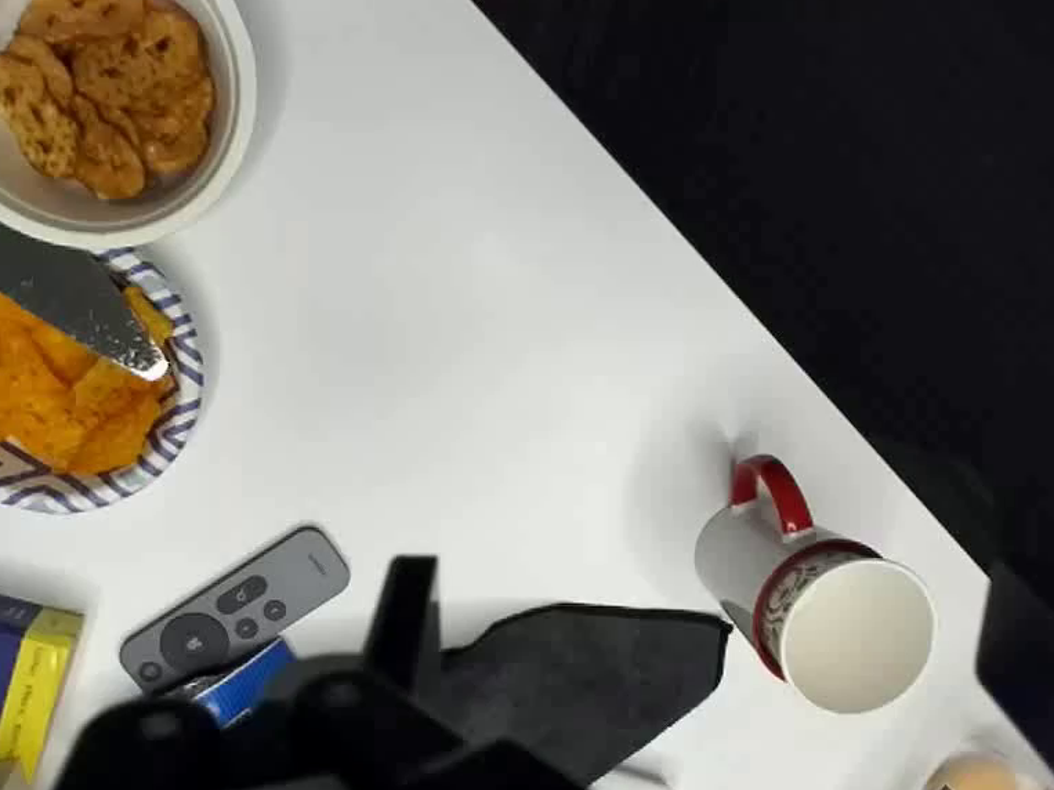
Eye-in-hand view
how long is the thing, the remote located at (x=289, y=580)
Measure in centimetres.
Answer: 14.1 cm
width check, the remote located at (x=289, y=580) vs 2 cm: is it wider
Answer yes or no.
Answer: Yes
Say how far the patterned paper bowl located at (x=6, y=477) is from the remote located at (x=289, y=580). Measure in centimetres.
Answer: 16.2 cm
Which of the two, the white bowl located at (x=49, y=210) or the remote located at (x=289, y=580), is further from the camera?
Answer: The remote
